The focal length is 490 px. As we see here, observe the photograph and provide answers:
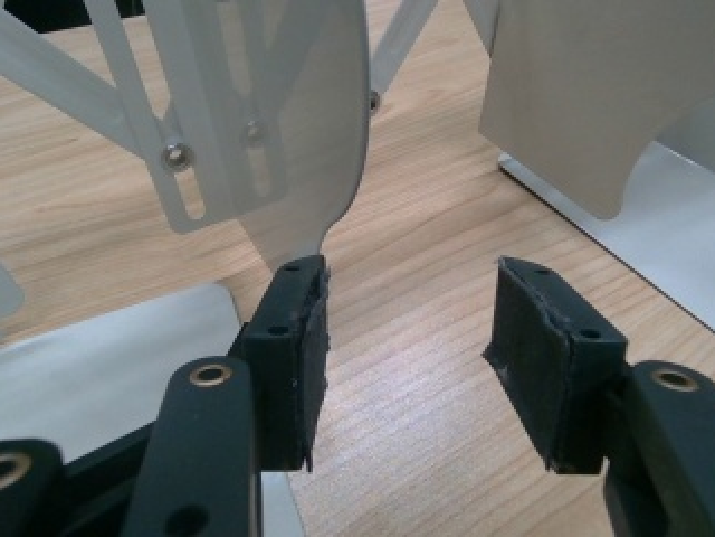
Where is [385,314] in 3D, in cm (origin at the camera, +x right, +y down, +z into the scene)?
(1.0, 1.7, 17.8)

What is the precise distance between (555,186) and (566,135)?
0.085ft

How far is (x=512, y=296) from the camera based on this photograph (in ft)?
0.312

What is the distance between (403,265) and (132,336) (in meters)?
0.104

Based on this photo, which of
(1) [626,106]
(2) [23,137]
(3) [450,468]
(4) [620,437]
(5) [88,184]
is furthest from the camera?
(2) [23,137]

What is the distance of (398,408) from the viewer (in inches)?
5.99

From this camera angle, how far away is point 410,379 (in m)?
0.159

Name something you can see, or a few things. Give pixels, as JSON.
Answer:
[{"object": "white foot-shaped plate", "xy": [309, 135]}]

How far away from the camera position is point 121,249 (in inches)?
8.03

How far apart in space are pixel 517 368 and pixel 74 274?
6.98 inches

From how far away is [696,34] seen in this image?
147 mm

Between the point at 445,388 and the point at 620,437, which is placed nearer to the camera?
the point at 620,437

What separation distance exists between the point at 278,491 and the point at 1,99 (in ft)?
0.997

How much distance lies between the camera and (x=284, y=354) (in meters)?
0.073

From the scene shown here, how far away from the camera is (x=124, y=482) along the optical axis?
6.2cm

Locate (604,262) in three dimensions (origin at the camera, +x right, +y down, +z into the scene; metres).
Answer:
(0.100, -0.002, 0.194)

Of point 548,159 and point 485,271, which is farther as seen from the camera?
point 548,159

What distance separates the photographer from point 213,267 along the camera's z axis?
0.196 metres
